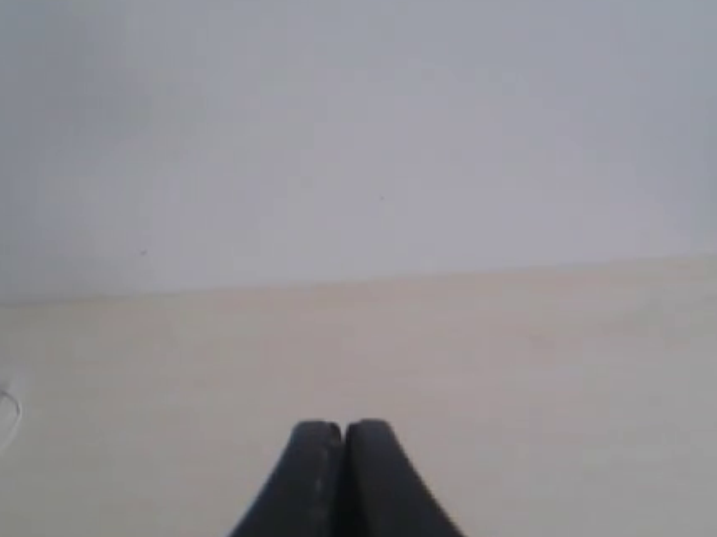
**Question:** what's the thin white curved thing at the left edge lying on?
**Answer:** the light tan surface

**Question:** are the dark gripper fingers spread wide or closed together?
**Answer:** They're closed together, or very nearly so.

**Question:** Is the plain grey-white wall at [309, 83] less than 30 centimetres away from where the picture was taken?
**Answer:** No

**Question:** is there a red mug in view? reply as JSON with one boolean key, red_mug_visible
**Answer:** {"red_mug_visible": false}

